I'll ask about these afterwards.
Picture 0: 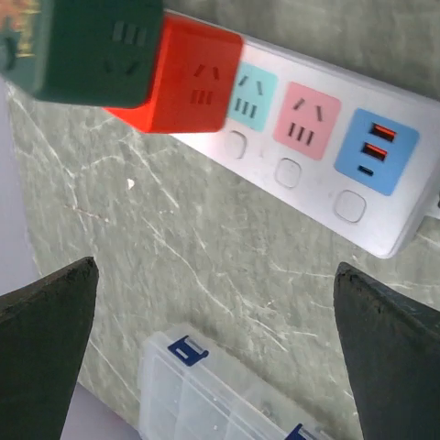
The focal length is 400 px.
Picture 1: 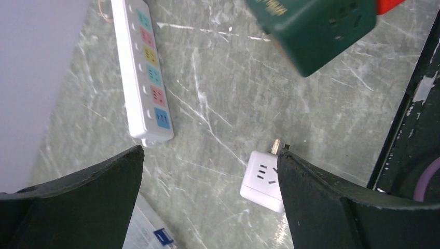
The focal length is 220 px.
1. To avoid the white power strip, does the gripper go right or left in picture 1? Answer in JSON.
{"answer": "right"}
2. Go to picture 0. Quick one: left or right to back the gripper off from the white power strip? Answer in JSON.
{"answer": "left"}
